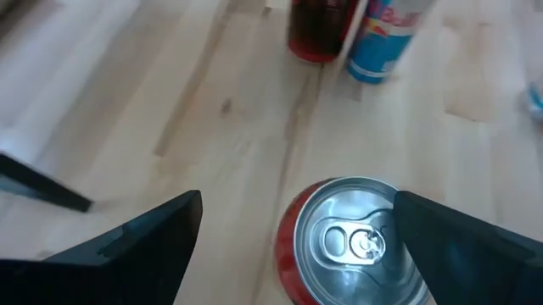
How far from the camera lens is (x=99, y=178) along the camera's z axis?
23.2cm

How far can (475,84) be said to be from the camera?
29.5 centimetres

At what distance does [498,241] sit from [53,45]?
1.279 ft

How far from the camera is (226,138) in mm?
254

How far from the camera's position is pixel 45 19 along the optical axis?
303mm

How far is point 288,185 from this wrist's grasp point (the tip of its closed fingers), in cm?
12.8

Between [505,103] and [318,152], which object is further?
[505,103]

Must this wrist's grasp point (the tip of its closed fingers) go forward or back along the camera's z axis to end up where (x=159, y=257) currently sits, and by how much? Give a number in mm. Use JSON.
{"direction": "back", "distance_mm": 35}

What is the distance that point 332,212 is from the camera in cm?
10.7

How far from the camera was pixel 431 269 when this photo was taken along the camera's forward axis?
0.085m

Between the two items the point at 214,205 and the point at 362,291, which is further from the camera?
the point at 214,205

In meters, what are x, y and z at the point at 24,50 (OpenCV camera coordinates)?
(-0.260, -0.110, 0.284)

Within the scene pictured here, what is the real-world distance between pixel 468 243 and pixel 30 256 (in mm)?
275

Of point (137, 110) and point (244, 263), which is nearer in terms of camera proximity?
point (244, 263)

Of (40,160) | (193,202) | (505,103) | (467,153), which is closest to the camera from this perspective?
(193,202)

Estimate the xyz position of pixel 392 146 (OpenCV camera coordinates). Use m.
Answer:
(0.112, -0.008, 0.259)

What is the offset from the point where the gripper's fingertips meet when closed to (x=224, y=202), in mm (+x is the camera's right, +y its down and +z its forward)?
(-51, 21, 119)

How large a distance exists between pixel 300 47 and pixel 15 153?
28.0 centimetres

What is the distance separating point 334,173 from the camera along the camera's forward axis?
0.245m

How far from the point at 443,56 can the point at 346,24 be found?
0.138 metres

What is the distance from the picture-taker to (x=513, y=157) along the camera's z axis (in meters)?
0.260

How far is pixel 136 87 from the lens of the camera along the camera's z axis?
27.2cm

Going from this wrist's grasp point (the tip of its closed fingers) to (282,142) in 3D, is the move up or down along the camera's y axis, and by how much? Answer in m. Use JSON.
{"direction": "up", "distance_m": 0.031}

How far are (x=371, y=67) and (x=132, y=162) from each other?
0.790 ft

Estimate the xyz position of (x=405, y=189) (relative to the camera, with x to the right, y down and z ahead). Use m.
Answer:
(0.117, 0.030, 0.242)

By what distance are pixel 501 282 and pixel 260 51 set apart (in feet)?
0.935

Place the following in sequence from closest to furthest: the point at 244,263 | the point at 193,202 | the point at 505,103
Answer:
the point at 193,202 < the point at 244,263 < the point at 505,103
